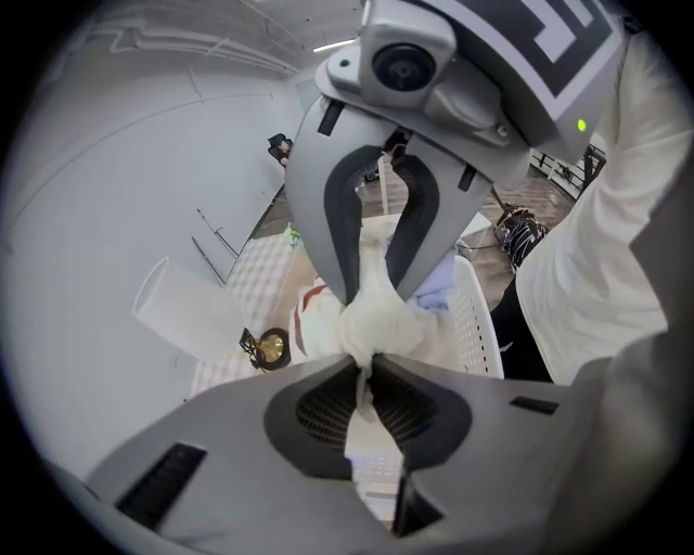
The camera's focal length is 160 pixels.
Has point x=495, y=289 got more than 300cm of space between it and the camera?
no
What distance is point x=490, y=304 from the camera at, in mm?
1106mm
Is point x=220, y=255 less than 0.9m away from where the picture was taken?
no
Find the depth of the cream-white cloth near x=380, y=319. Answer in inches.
3.6in
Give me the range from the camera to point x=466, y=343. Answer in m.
0.256m
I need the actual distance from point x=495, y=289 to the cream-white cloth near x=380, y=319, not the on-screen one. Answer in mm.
1563mm
